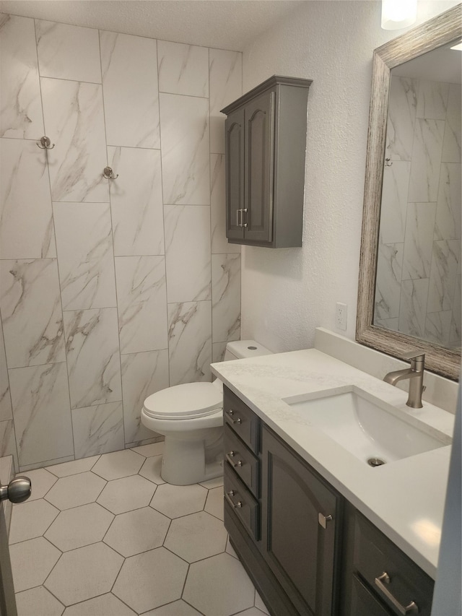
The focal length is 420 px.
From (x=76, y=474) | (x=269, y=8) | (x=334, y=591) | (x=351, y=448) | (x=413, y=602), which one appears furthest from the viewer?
(x=76, y=474)

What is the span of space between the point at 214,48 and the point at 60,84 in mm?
908

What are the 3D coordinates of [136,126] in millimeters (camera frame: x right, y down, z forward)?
(-534, -1028, 2371)

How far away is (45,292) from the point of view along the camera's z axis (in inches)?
92.2

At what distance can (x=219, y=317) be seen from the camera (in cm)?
279

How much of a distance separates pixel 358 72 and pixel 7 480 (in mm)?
2523

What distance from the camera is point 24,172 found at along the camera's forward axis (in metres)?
2.20

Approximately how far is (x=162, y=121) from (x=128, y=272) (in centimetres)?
90

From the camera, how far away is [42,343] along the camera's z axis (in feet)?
7.83

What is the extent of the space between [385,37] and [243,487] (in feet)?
5.76

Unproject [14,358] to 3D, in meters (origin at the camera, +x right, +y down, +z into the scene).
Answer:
(-1.21, 0.28, 2.35)

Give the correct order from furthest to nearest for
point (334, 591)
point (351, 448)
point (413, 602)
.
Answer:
point (351, 448) > point (334, 591) > point (413, 602)

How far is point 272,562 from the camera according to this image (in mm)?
1477

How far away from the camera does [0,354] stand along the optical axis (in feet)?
7.57

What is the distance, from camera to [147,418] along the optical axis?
222 cm

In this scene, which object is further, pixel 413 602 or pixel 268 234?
pixel 268 234

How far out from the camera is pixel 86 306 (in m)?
2.45

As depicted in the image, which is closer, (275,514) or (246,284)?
(275,514)

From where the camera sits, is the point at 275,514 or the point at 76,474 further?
the point at 76,474

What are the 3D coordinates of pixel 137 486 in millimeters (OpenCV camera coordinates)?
(-520, 991, 2324)

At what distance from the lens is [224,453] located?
5.99 feet

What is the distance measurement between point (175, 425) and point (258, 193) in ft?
4.11

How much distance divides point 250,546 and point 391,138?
5.40ft
